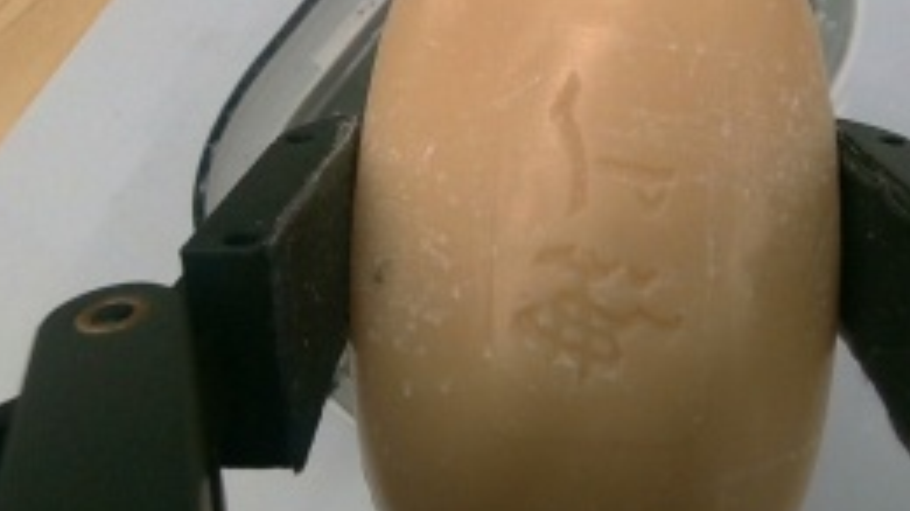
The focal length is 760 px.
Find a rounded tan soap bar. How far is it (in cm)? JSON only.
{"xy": [596, 197], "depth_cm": 8.1}
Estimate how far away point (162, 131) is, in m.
0.195
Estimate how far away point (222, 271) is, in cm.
7.3
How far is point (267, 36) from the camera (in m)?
0.197
